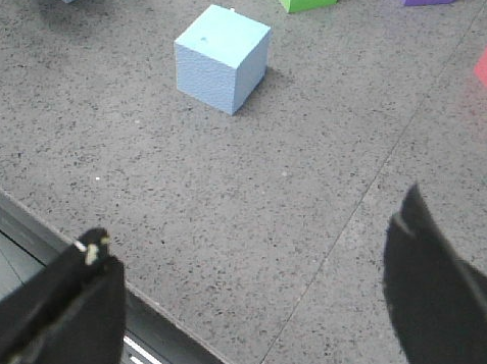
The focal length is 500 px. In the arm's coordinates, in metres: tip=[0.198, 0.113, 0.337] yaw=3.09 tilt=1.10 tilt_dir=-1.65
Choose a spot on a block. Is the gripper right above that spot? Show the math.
Block: pixel (221, 52)
Spot straight below the gripper: below the image
Gap right in the image ≈ -0.011 m
Gap up in the image ≈ 0.262 m
Image right, in the arm's axes = (cos(yaw), sin(yaw)) = (cos(3.09), sin(3.09)) = (-0.999, 0.052)
Image up, in the arm's axes = (-sin(yaw), cos(yaw)) = (-0.052, -0.999)
Move = gap right * image right + gap up * image up = -0.011 * (-0.999, 0.052) + 0.262 * (-0.052, -0.999) = (-0.003, -0.262) m
New position = tip + move = (0.198, 0.113) + (-0.003, -0.262) = (0.195, -0.149) m
Distance to move = sqrt((-0.003)^2 + (-0.262)^2) = 0.262 m
Lined up (within 0.02 m)? 0.262 >= 0.02, so no
